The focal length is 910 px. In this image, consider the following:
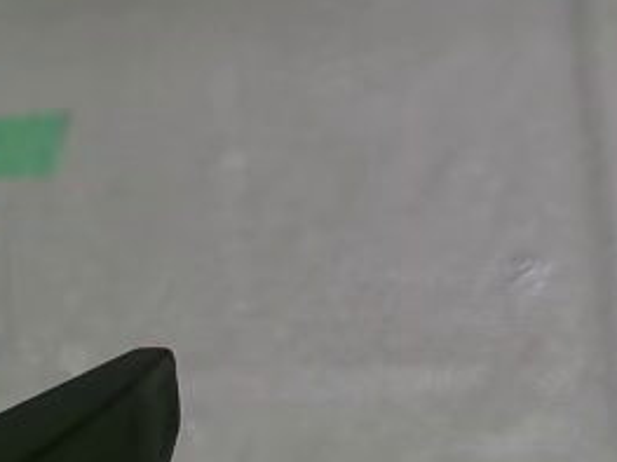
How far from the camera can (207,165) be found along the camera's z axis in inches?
11.25

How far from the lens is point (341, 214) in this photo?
0.915ft

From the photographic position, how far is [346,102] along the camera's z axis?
0.279m

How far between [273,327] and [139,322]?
4.2 centimetres

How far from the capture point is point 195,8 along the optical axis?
287mm

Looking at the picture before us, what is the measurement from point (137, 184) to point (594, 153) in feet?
0.462

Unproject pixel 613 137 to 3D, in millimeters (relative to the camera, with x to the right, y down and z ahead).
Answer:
(92, -28, 265)

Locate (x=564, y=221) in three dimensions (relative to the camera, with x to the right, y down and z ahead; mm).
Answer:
(78, -3, 268)

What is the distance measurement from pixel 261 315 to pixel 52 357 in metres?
0.067

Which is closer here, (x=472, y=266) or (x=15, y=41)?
(x=472, y=266)

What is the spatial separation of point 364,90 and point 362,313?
0.068 metres

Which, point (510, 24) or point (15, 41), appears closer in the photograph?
point (510, 24)

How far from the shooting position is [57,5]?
0.294 m

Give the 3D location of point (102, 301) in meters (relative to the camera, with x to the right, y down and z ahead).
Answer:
(-0.063, 0.022, 0.291)

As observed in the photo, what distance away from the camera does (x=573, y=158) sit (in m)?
0.267

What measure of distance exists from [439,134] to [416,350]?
6.6 cm

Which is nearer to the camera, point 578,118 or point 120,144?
point 578,118

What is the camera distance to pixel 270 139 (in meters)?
0.283

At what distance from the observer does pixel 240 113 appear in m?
0.284

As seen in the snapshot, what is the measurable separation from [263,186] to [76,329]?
73 mm

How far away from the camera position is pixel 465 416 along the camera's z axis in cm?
27.3
